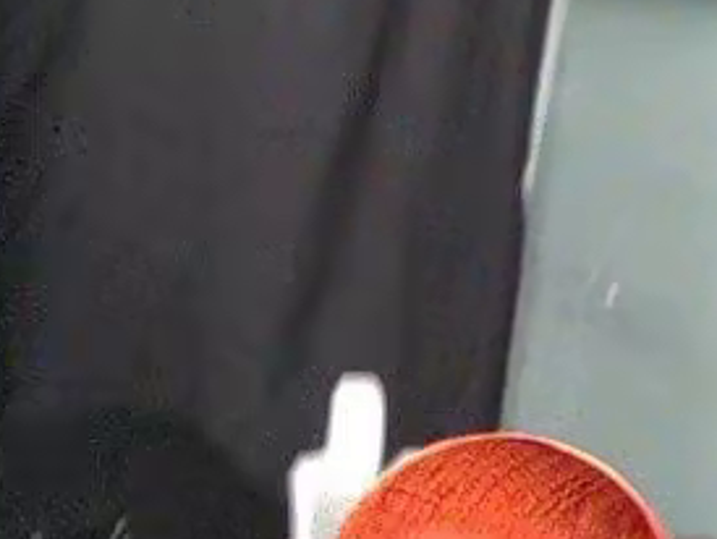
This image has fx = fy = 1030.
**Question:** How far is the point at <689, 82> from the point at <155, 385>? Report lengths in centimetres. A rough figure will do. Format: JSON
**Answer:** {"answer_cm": 54}

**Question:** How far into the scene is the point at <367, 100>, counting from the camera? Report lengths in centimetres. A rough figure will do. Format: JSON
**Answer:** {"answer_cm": 94}

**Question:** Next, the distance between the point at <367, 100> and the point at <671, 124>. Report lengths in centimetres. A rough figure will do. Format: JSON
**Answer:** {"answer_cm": 27}

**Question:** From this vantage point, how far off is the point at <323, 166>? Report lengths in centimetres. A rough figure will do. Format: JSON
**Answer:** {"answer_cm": 94}

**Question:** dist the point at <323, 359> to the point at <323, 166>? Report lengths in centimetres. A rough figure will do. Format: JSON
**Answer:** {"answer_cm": 20}

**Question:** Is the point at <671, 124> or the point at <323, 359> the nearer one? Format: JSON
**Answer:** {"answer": "point at <671, 124>"}

